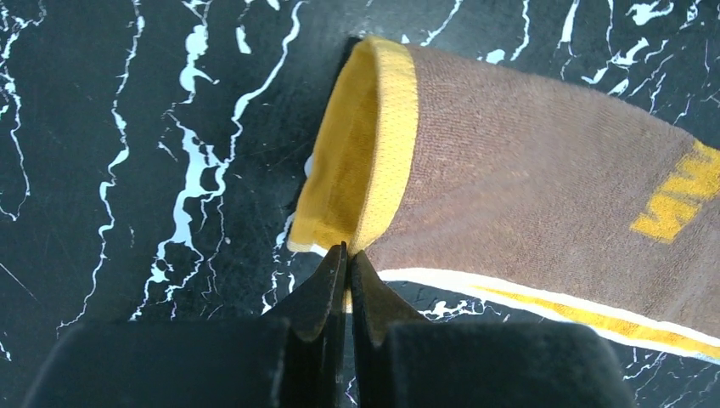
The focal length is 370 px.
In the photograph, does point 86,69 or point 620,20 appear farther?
point 620,20

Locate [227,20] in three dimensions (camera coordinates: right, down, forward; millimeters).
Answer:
(-54, -80, 157)

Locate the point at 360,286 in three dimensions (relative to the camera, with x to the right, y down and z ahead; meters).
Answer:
(0.002, 0.021, 0.098)

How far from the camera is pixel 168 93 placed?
0.17 m

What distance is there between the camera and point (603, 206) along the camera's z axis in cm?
21.6

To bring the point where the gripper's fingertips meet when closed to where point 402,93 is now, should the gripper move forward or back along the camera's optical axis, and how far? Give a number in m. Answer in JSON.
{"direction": "back", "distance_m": 0.019}

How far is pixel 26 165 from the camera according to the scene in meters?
0.17

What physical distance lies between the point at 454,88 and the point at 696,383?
341 millimetres

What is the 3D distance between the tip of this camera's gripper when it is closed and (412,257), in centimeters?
6.3

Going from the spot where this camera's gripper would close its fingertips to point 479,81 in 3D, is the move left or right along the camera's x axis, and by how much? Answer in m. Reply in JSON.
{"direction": "right", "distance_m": 0.062}

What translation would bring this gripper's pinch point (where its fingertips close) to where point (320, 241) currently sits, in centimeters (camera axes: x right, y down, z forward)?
(-1.5, -0.1, 3.8)

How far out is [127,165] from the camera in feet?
0.58

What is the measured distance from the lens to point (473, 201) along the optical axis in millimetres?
198

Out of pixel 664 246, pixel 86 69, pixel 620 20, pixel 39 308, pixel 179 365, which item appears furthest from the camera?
pixel 664 246

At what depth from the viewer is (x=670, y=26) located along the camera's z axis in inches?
7.15

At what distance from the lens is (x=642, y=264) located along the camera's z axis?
0.24 meters

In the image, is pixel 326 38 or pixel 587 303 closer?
pixel 326 38

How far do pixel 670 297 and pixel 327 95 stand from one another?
268 mm

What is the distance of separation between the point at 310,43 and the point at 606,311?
0.25 m

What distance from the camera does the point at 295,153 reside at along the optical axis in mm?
184

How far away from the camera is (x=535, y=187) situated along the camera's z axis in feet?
0.67

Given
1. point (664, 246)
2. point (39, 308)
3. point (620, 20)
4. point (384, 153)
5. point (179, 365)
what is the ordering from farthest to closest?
point (664, 246) > point (39, 308) > point (620, 20) > point (384, 153) > point (179, 365)

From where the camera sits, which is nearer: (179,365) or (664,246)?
(179,365)

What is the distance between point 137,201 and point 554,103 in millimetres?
217

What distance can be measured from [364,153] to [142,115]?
104 millimetres

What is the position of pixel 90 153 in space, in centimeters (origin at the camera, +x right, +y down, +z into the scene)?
(-12.4, -2.6, 17.1)

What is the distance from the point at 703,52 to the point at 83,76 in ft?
0.99
